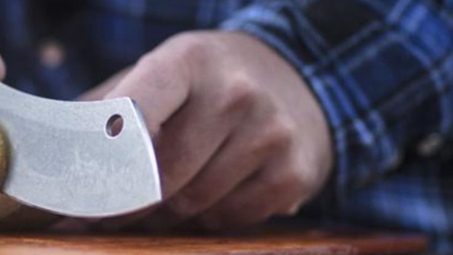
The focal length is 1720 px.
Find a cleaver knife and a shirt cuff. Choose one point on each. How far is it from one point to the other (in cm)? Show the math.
Cleaver knife: at (52, 141), depth ≈ 74.3 cm
Shirt cuff: at (330, 91), depth ≈ 88.2 cm
Offset in the image plane ≈ 14.2 cm
Depth offset = 88.2 - 74.3 = 13.9 cm
Straight-line distance = √(offset in the image plane² + depth offset²) = √(14.2² + 13.9²) = 19.9 cm
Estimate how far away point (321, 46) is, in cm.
89.4
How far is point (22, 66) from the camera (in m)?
1.04
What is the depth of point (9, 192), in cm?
76.0
